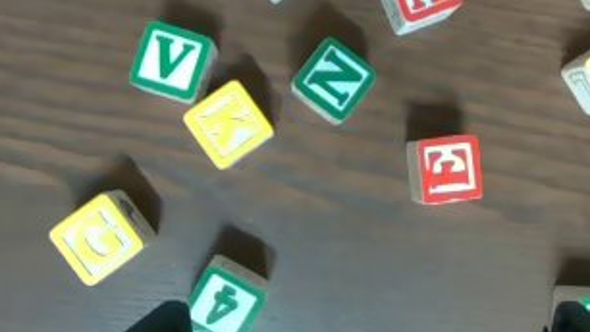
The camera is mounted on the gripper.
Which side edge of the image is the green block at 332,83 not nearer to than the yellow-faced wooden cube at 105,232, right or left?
left
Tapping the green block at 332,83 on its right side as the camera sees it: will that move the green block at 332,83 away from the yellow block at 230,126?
no
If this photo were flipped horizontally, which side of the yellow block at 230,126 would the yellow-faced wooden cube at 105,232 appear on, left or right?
right
